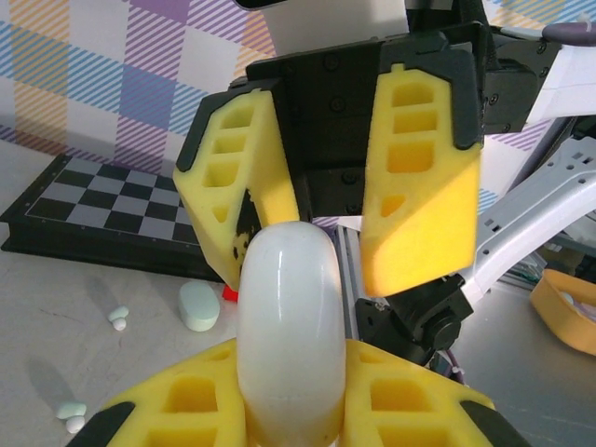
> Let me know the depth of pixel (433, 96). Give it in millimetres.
Roughly 95 mm.
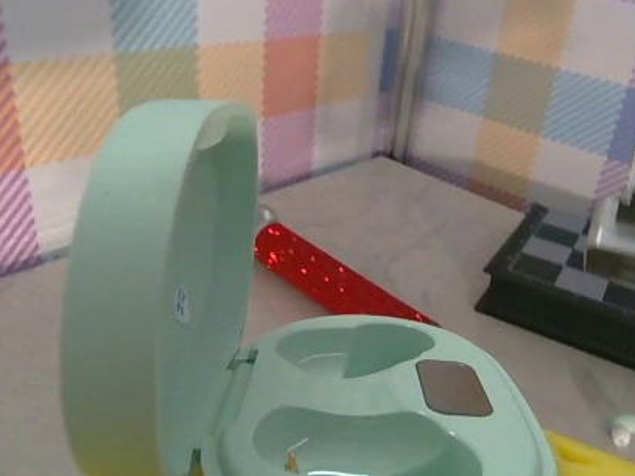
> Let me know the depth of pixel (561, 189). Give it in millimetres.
Roughly 762 mm.
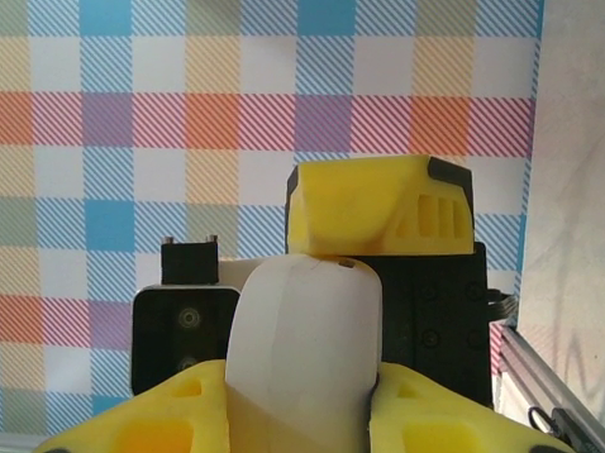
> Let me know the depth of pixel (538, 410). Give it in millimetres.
Roughly 636 mm.
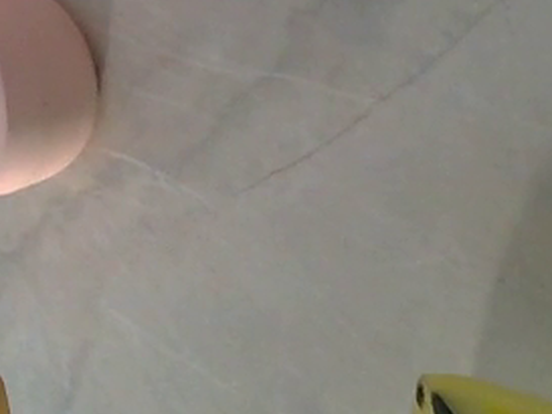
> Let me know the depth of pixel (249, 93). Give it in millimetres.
Roughly 127 mm.
